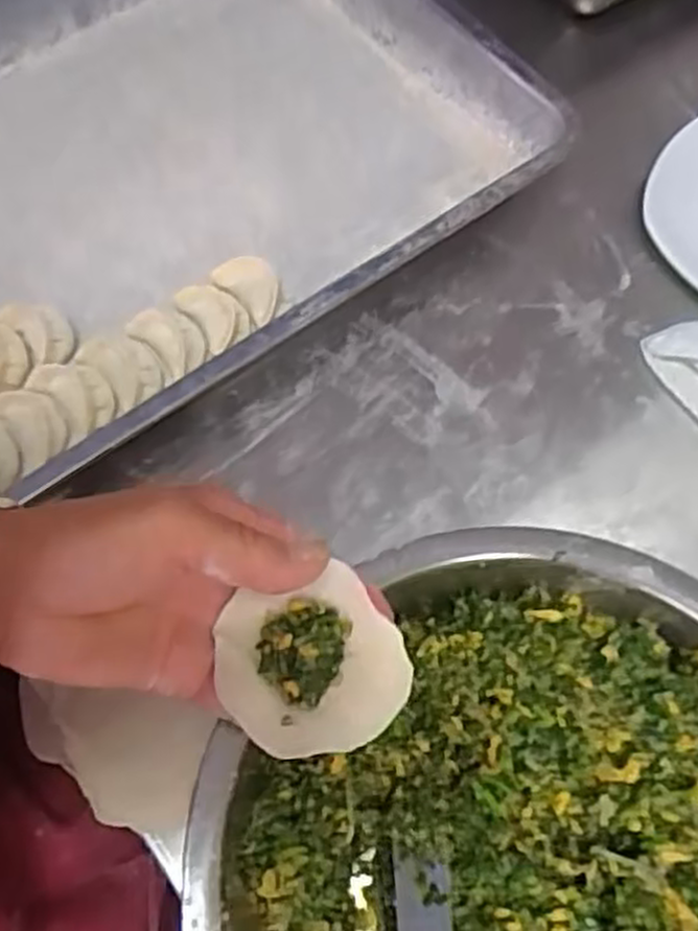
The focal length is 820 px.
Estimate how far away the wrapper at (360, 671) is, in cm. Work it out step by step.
Endpoints: (332, 558), (332, 754)
Actual span ≈ 7.6 cm
Span in pixels = 754 - 558 = 196 px
Distance from the camera = focal length × actual span / span in pixels = 820 × 7.6 / 196 = 31.8 cm
